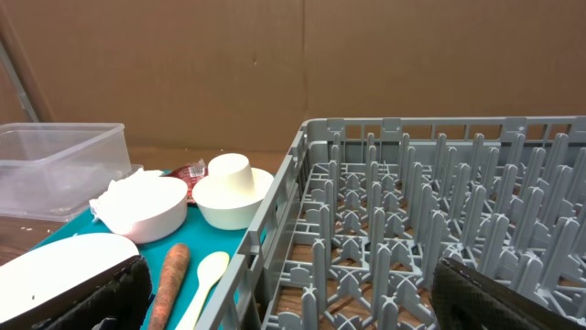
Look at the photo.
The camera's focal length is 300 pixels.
Is it false that the grey dish rack located at (501, 188) sits left of the photo's centre?

Yes

Turning the photo upside down by flipping it top to bottom, on which side would the grey dish rack located at (501, 188) appear, left or right?

Right

Suppose someone pokes the brown stick located at (176, 262) so it slides right in the picture; does it go toward the centre or away from the centre of the frame?

Toward the centre

